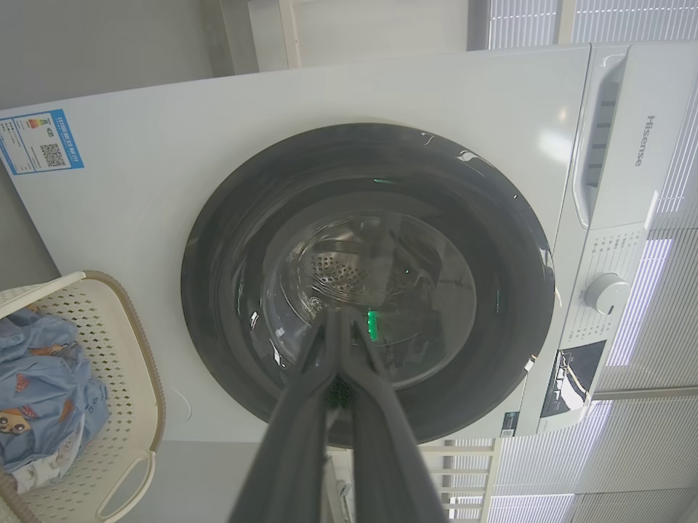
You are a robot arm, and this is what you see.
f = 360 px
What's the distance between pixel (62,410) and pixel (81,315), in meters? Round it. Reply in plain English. In the real scene, pixel (62,410) and pixel (81,315) are separated by 0.13m, point to point.
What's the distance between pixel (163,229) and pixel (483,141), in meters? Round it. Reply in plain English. In the real scene, pixel (163,229) and pixel (483,141) are separated by 0.39m, point to point.
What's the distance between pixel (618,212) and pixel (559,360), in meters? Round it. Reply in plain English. In the real scene, pixel (618,212) and pixel (559,360) are separated by 0.23m, point to point.
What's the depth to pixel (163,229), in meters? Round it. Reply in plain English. Pixel (163,229) sits 0.45m from the camera.
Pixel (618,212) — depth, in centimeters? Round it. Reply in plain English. Pixel (618,212) is at a depth of 41cm.
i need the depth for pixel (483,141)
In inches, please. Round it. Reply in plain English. In camera coordinates, pixel (483,141) has a depth of 15in.
